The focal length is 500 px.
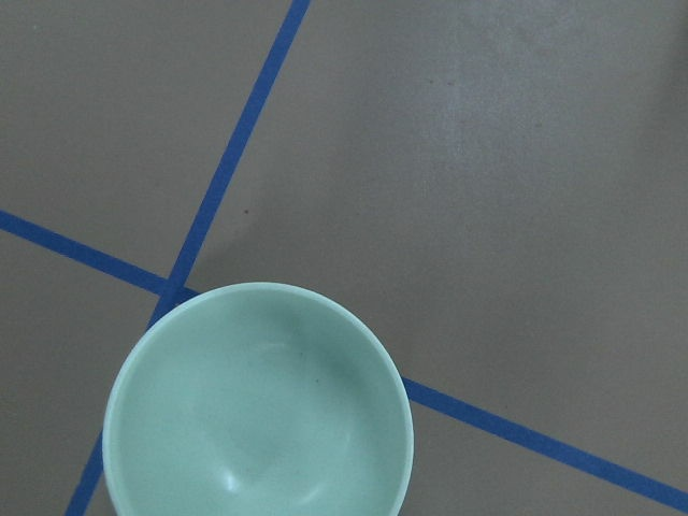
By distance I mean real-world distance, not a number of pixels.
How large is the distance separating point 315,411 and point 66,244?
159 millimetres

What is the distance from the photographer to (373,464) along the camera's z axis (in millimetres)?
223

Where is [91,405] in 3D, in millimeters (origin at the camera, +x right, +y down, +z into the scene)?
(-131, 78, 258)

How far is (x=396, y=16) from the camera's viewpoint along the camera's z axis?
269 mm

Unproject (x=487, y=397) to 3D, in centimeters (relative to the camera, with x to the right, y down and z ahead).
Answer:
(7.4, 7.3, 25.6)

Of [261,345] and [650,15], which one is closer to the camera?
[261,345]

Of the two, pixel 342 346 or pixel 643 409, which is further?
pixel 643 409

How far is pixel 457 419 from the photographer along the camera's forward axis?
0.836ft

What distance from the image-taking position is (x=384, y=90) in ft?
0.874

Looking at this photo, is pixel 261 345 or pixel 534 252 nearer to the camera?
pixel 261 345

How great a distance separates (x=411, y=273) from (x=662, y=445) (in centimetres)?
15.5

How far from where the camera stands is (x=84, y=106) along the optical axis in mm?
269

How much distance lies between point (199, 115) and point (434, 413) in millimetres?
201

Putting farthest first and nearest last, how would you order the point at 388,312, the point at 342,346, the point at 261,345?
the point at 388,312 → the point at 261,345 → the point at 342,346

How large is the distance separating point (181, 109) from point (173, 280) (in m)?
0.092

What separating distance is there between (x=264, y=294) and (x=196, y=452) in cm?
9.1

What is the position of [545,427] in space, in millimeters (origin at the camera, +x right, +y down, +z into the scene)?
(103, 88, 254)

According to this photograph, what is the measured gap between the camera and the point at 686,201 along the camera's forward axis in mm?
260

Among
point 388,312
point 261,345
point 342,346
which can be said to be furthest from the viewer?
point 388,312

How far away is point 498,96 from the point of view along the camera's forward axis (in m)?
0.265

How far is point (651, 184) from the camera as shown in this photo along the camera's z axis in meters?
0.261

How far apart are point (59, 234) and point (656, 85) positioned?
1.078 feet

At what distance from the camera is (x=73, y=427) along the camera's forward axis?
0.257m
